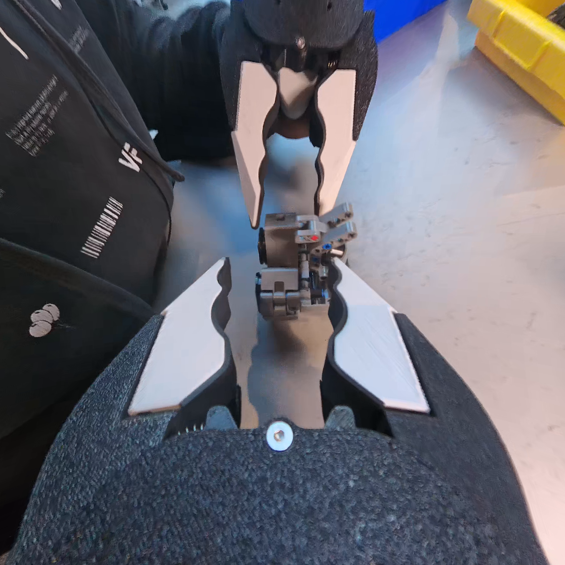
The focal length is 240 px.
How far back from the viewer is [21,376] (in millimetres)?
121

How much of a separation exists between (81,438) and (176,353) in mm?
27

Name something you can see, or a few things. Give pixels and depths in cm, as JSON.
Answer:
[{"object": "yellow bin", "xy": [519, 55], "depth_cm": 23.9}, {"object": "black printed bag", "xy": [76, 183], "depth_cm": 14.5}]

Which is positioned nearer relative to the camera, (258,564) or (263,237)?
(258,564)

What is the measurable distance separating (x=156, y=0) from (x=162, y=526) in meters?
4.95

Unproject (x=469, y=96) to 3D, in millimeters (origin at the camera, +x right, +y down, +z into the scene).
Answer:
(215, -214, 272)

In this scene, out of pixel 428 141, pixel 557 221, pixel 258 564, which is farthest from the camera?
pixel 428 141

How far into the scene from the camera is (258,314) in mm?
198

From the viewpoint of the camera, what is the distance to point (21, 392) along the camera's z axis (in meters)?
0.12

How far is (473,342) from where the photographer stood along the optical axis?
0.16 meters

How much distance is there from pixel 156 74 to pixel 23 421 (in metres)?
0.34

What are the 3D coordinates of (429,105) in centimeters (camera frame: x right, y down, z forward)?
(17.2, -20.7, 27.7)

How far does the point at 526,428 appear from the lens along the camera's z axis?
0.14 m

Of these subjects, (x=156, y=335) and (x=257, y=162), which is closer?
(x=156, y=335)

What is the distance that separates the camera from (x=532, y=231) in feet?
0.62

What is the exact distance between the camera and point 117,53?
0.840 ft

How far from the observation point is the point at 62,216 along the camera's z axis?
135 mm

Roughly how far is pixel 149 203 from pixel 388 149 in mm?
246
